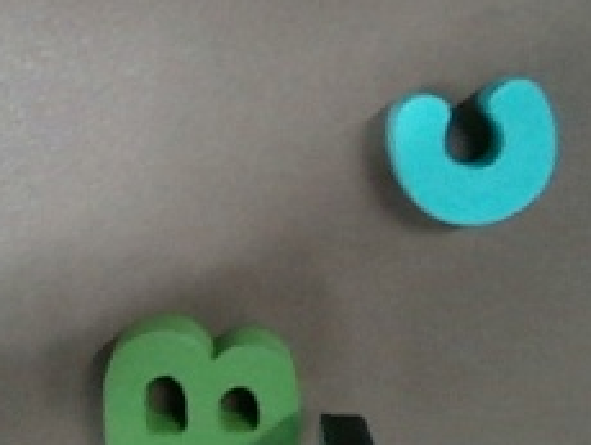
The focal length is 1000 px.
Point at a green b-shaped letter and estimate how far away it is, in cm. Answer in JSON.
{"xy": [199, 410], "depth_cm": 16.0}
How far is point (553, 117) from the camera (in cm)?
16.0
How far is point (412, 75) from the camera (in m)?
0.160
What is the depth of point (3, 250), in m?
0.164
